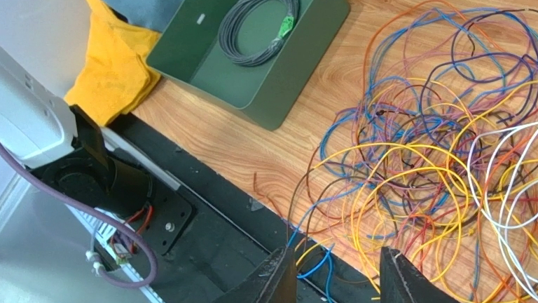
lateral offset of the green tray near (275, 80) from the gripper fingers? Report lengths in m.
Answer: Probably 0.066 metres to the left.
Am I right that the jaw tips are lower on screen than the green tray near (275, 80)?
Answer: Yes.
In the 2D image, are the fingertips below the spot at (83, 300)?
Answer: No.
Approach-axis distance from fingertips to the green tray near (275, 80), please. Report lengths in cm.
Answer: Approximately 33.0 centimetres.
